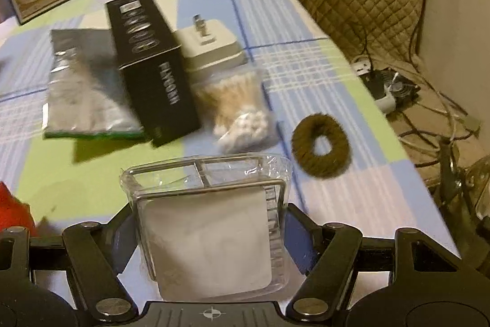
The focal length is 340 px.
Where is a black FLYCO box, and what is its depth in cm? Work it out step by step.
Location: (150, 64)
Opposite edges: (123, 77), (182, 57)
Apparent size = sqrt((182 - 123)^2 + (77 - 57)^2) = 62 px
Actual size: about 4.2 cm
Distance = focal length * actual size / apparent size = 340 * 4.2 / 62 = 23.0 cm
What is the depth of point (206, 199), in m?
0.126
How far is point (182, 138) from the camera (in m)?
0.269
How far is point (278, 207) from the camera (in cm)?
12.9
